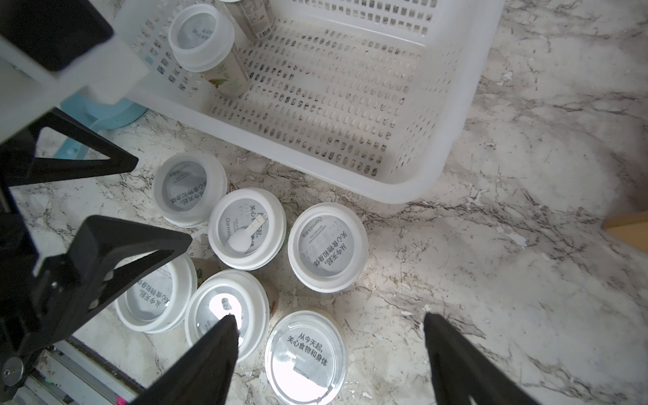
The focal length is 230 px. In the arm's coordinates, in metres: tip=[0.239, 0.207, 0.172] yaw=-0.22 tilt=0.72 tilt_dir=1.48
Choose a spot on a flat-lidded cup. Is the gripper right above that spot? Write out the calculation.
Flat-lidded cup: at (304, 358)
Where the gripper would land: (342, 289)
Error right in the image ≈ -0.030 m
Error up in the image ≈ -0.047 m
Image right, in the arm's axes = (cos(yaw), sin(yaw)) = (cos(-0.22), sin(-0.22)) = (0.976, -0.218)
Image up, in the arm's axes = (-sin(yaw), cos(yaw)) = (0.218, 0.976)
Move = error right × image right + error up × image up = -0.030 × (0.976, -0.218) + (-0.047) × (0.218, 0.976) = (-0.040, -0.039) m
Goal = tip + move = (0.239, 0.207) + (-0.040, -0.039) = (0.199, 0.168) m
Length of the move = √((-0.040)² + (-0.039)²) = 0.056 m
Lined up (within 0.02 m)? 0.056 ≥ 0.02, so no
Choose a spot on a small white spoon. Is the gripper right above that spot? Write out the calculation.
Small white spoon: at (245, 235)
Where the gripper would land: (342, 289)
Error right in the image ≈ -0.085 m
Error up in the image ≈ 0.049 m
Image right, in the arm's axes = (cos(yaw), sin(yaw)) = (cos(-0.22), sin(-0.22)) = (0.976, -0.218)
Image up, in the arm's axes = (-sin(yaw), cos(yaw)) = (0.218, 0.976)
Move = error right × image right + error up × image up = -0.085 × (0.976, -0.218) + 0.049 × (0.218, 0.976) = (-0.072, 0.066) m
Goal = tip + move = (0.239, 0.207) + (-0.072, 0.066) = (0.167, 0.273) m
Length of the move = √((-0.072)² + 0.066²) = 0.098 m
Lined up (within 0.02 m)? 0.098 ≥ 0.02, so no
